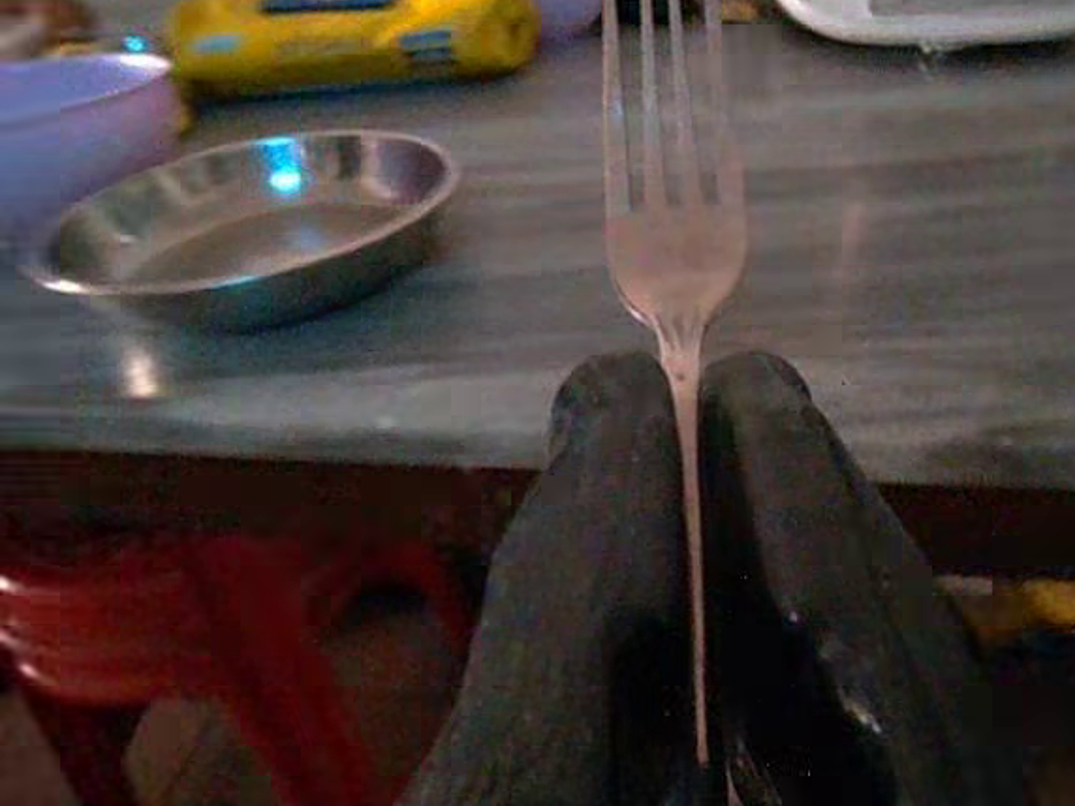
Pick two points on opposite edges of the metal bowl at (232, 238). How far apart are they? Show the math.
True size ≈ 15.1 cm
Edges: (35, 278), (448, 195)
Size in pixels = √((448 − 35)² + (278 − 195)²) = 421 px
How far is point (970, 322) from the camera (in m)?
0.250
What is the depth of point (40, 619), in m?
0.537
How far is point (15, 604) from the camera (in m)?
0.537
